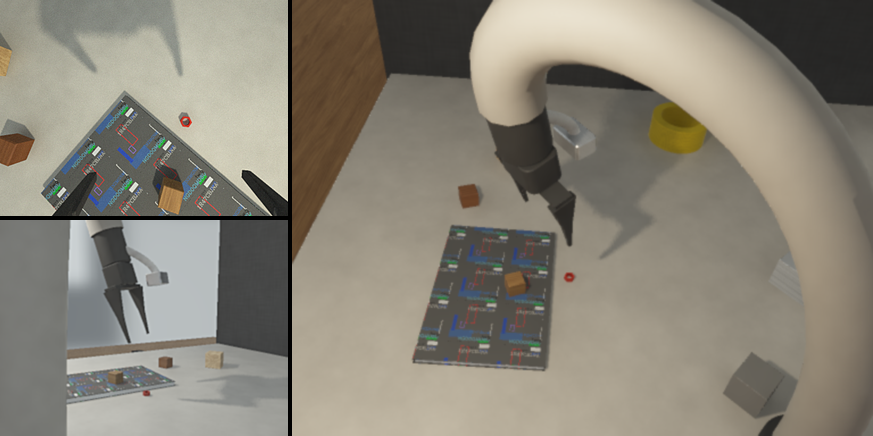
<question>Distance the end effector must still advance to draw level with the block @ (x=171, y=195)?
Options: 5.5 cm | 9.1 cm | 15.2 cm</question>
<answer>5.5 cm</answer>
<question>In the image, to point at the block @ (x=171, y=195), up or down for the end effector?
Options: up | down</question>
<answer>down</answer>
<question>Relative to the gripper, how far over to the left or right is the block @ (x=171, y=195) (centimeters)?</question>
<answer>0.8 cm right</answer>
